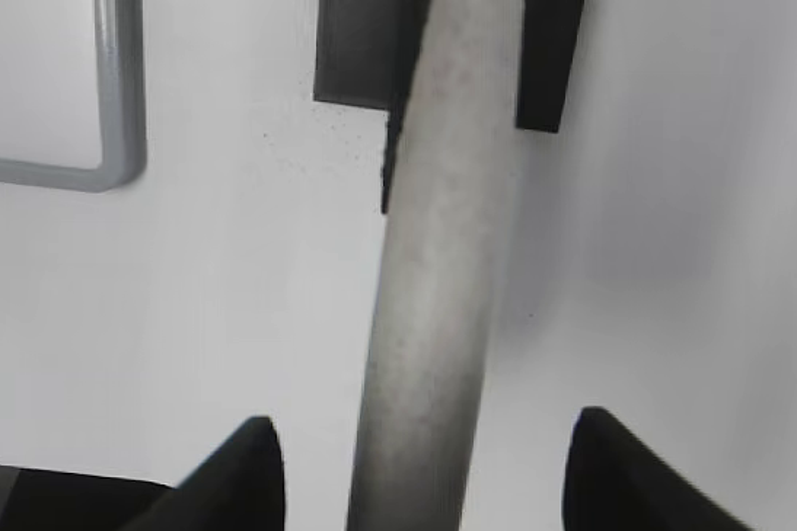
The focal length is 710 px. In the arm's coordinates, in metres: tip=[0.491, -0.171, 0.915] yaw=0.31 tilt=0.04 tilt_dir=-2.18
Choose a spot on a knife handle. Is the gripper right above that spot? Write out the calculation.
Knife handle: at (432, 333)
Spot straight below the gripper: (427, 472)
Offset right in the image ≈ 0.001 m
Offset up in the image ≈ 0.029 m
Image right, in the arm's axes = (cos(yaw), sin(yaw)) = (cos(0.31), sin(0.31)) = (0.952, 0.305)
Image up, in the arm's axes = (-sin(yaw), cos(yaw)) = (-0.305, 0.952)
Move = offset right × image right + offset up × image up = 0.001 × (0.952, 0.305) + 0.029 × (-0.305, 0.952) = (-0.008, 0.028) m
Goal = tip + move = (0.491, -0.171) + (-0.008, 0.028) = (0.483, -0.143) m
Length of the move = √((-0.008)² + 0.028²) = 0.029 m
Lined up (within 0.02 m)? 0.029 ≥ 0.02, so no
